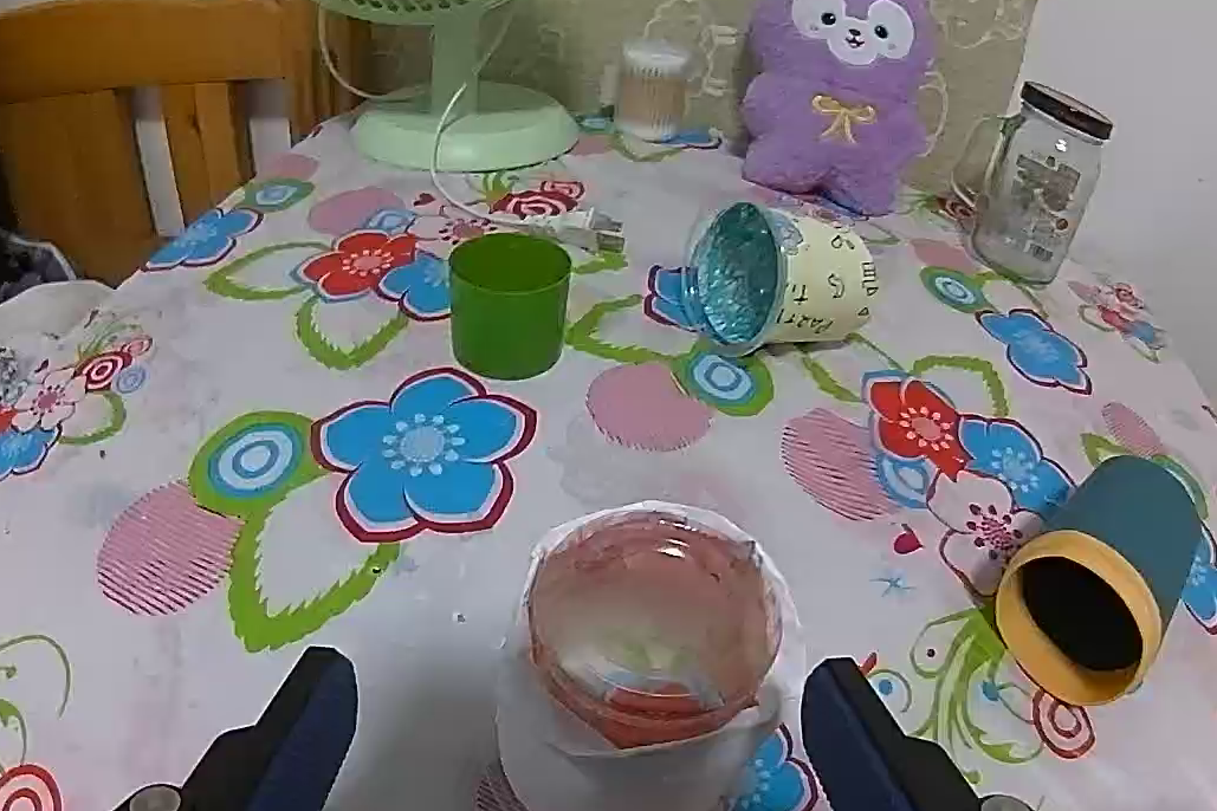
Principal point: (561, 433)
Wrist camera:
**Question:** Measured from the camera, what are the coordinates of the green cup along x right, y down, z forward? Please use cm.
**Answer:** (-1.9, -9.2, 31.7)

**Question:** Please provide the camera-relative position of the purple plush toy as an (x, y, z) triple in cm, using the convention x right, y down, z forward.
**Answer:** (18.9, -31.6, 42.2)

